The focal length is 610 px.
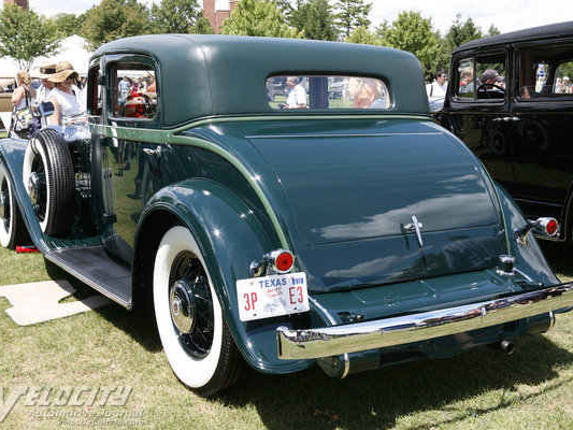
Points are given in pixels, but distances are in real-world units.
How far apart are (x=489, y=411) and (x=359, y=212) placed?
3.78 feet

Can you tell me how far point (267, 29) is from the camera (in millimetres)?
43706

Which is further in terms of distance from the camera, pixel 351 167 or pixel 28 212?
pixel 28 212

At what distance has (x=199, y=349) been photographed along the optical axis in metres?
3.18

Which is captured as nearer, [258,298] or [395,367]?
[258,298]

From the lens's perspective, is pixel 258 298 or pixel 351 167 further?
pixel 351 167

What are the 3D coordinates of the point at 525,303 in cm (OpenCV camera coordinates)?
(106, 39, 270)

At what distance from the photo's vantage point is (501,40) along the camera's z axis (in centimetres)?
589

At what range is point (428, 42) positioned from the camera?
5311 centimetres

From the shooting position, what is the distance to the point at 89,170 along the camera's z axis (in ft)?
15.6

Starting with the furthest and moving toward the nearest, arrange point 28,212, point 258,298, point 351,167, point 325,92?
1. point 28,212
2. point 325,92
3. point 351,167
4. point 258,298

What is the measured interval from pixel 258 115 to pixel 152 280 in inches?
44.5

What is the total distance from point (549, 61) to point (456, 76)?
1.15m

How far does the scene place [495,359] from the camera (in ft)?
11.7

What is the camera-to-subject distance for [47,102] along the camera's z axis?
7.13 m

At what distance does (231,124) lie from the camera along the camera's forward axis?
133 inches

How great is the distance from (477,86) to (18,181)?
4513mm

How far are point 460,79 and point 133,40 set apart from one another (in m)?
3.82

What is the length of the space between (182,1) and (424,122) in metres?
73.9

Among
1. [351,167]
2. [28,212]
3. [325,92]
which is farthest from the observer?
[28,212]

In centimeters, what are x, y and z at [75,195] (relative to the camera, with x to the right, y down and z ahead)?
(-166, -16, 482)

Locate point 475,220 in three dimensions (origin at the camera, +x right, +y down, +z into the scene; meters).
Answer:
(0.98, 0.03, 3.15)

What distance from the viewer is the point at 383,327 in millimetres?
2427
